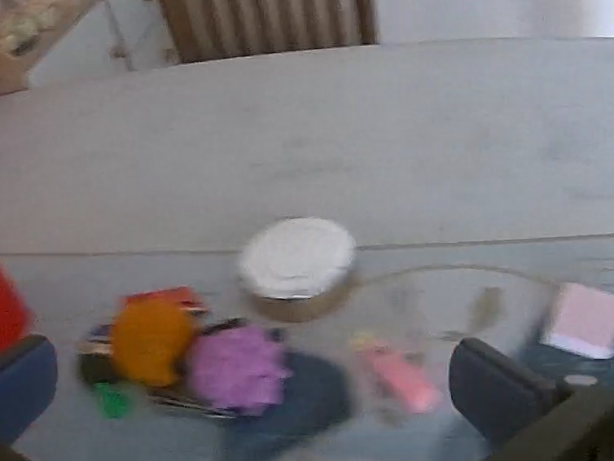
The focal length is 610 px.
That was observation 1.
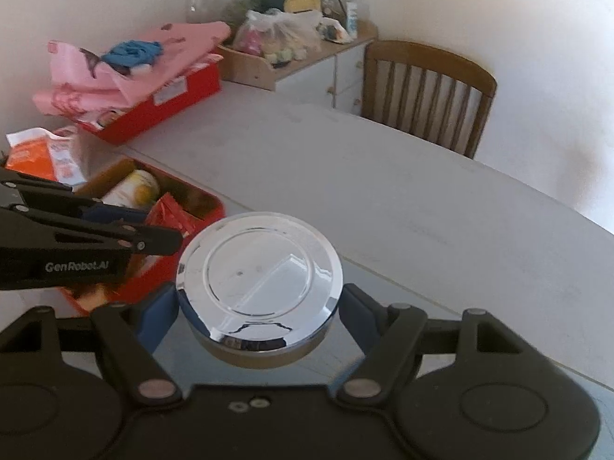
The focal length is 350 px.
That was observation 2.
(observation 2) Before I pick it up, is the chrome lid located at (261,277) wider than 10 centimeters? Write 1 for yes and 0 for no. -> 0
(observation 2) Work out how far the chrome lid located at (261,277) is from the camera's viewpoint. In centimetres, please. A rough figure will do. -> 14 centimeters
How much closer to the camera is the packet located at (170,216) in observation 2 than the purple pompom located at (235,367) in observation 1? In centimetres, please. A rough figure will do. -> 8 centimeters
